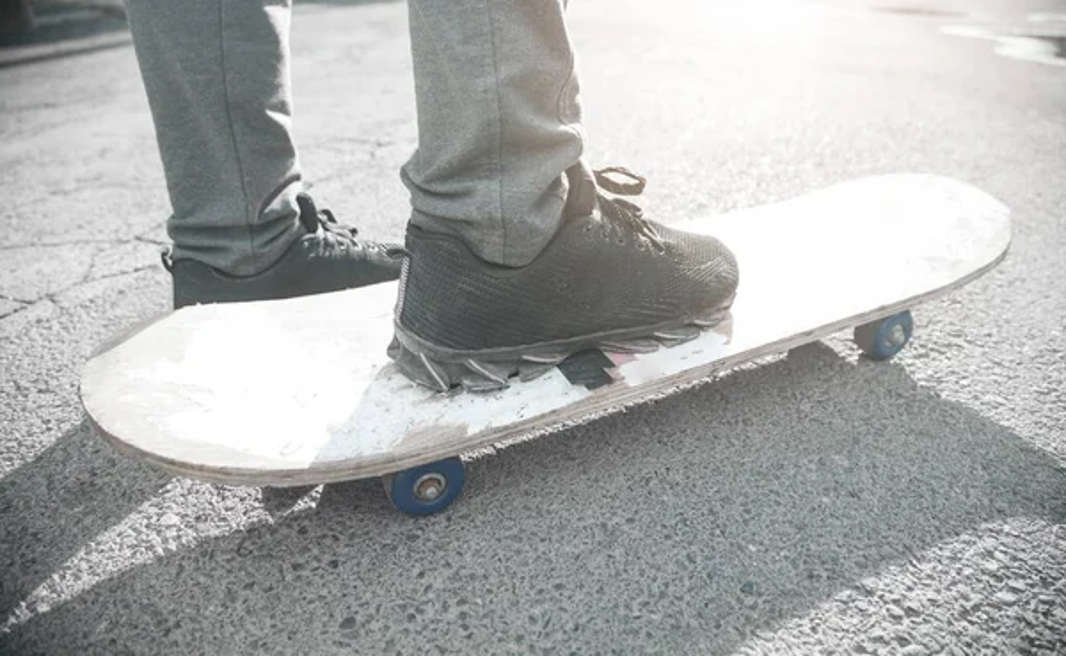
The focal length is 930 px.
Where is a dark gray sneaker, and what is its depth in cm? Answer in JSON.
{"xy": [556, 294], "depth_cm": 69.0}
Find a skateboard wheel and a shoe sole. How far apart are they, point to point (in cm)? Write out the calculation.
Skateboard wheel: at (425, 486), depth: about 67.0 cm
Shoe sole: at (532, 356), depth: about 69.8 cm
Gap in the image plane: about 12.0 cm
Depth gap = 69.8 - 67.0 = 2.8 cm
Total distance = sqrt(gap in the image plane^2 + depth gap^2) = sqrt(12.0^2 + 2.8^2) = 12.3 cm
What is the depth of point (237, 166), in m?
0.818
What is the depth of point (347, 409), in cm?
67.6
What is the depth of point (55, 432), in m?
0.784
